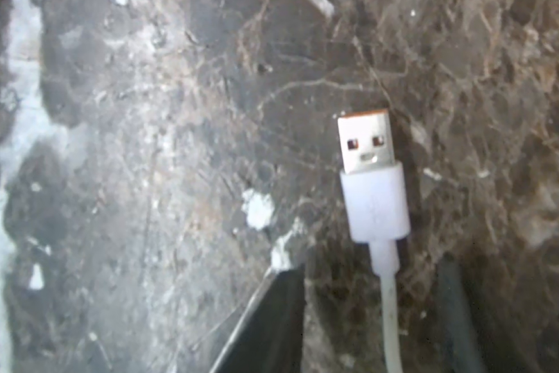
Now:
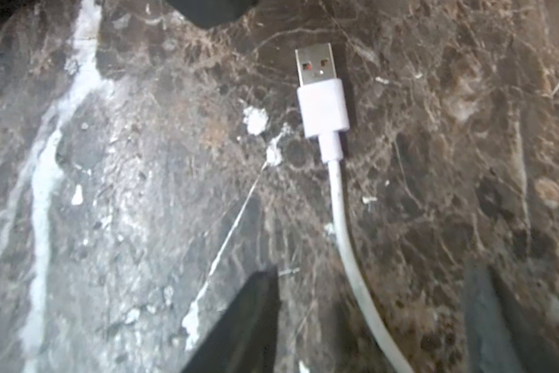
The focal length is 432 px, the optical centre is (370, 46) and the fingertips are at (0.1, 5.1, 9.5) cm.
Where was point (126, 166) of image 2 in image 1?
[93, 248]
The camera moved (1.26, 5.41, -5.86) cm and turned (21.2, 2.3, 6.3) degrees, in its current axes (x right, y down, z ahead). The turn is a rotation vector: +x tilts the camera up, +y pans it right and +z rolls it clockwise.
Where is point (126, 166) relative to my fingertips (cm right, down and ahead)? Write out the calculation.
In image 1: (93, 248)
Lens distortion: small
With the camera's turn undone = (93, 248) rotated by (-21.2, -2.3, -6.3) degrees = (12, 558)
Parallax in y = 558 - 166 = 392 px
Pixels from centre = 558 - 46 = 512 px
Depth = (focal length · move down - pixels from centre · move ahead) / parallax = (432 · 5.41 - 512 · (-5.86)) / 392 = (2337.12 - (-3000.32)) / 392 = 5337.44 / 392 = 13.6 cm
Right of the camera ≈ -7.7 cm
Down from the camera ≈ 3.5 cm
From the fingertips = (right, down, depth) - fingertips = (-7.7, 3.5, 13.6) - (0.1, 5.1, 9.5) = (-7.8, -1.6, 4.1) cm
Between the fingers? no
